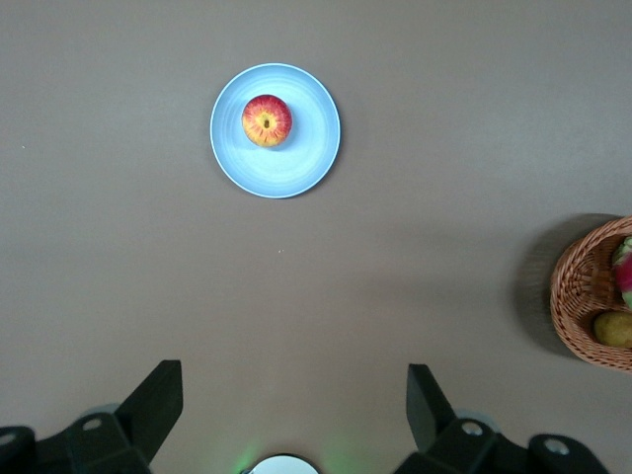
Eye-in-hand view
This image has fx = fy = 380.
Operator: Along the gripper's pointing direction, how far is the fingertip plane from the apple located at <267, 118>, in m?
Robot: 0.395 m forward.
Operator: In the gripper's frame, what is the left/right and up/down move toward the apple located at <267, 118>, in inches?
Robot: It's 2.5 in to the left and 8.0 in up in the gripper's frame.
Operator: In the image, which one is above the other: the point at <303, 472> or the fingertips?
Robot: In the image, the fingertips are above the point at <303, 472>.
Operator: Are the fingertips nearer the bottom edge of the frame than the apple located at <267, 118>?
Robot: Yes.
